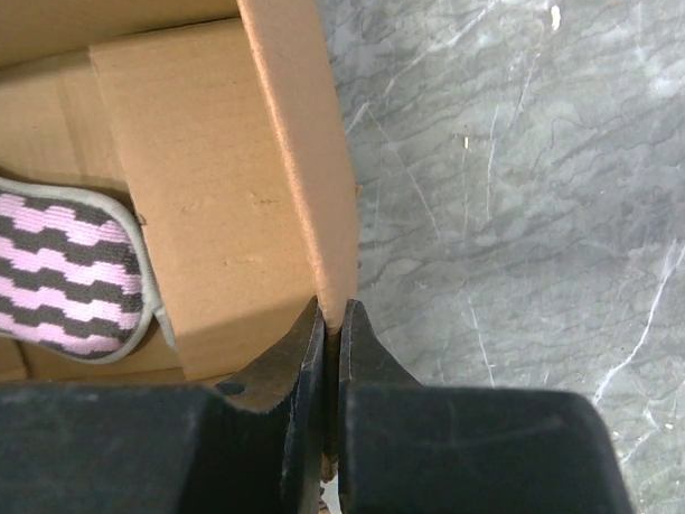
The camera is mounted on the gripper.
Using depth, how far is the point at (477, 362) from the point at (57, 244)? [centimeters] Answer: 20.2 cm
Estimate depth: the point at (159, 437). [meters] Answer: 0.032 m
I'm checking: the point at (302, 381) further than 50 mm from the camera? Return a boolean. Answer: True
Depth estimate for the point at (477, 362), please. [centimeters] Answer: 21.5 cm
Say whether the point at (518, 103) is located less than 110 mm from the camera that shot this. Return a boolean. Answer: False
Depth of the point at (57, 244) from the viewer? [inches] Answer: 7.7 in
